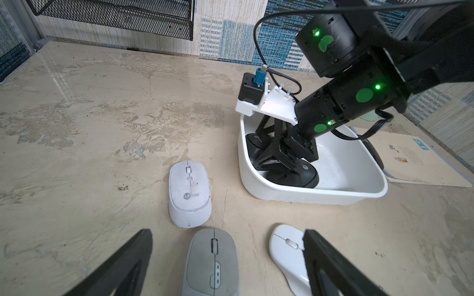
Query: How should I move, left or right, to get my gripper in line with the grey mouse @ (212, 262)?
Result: From the hand's current position, the grey mouse @ (212, 262) is to the left.
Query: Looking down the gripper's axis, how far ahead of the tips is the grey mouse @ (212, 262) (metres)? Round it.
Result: Projected onto the approach axis, the distance from the fingertips to the grey mouse @ (212, 262) comes to 0.04 m.
